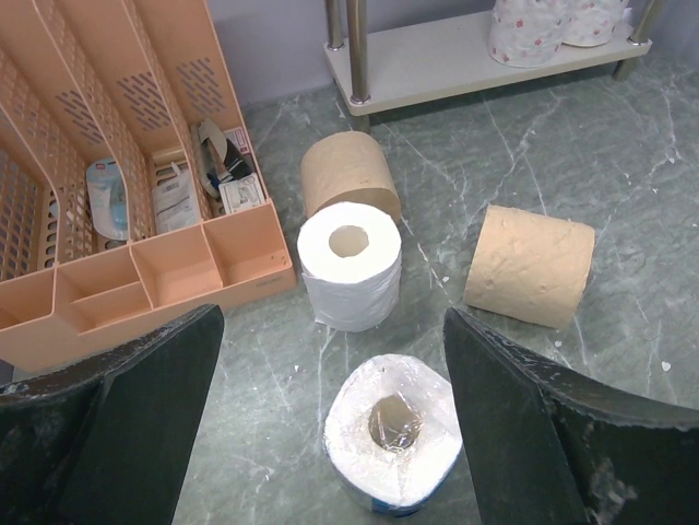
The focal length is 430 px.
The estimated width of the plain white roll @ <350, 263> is 10 centimetres.
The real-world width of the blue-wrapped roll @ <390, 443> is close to 10 centimetres.
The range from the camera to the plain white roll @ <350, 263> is 42 centimetres.
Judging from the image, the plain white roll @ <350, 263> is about 14 centimetres long.
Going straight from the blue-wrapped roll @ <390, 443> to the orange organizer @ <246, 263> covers 31 centimetres.
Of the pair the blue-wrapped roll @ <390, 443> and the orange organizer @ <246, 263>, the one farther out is the orange organizer.
